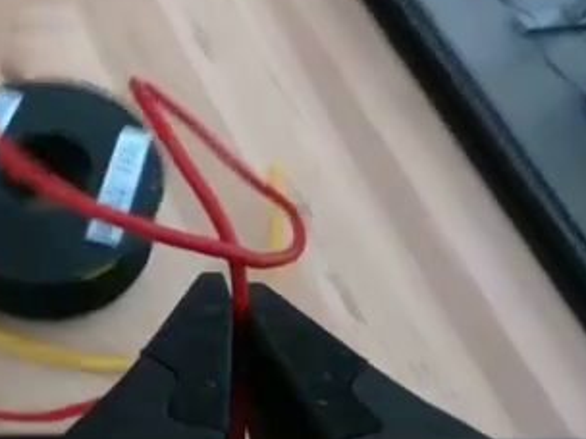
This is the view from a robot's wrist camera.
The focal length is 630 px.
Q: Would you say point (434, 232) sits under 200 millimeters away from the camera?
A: no
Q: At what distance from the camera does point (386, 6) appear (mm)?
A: 371 millimeters
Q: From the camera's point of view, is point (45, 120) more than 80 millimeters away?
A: yes
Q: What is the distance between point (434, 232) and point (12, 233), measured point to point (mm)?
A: 208 millimeters
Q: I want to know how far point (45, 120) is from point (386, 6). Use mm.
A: 250 millimeters
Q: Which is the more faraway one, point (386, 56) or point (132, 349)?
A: point (386, 56)
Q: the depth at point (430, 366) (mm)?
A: 269 millimeters
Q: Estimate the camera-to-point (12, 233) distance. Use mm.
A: 157 millimeters
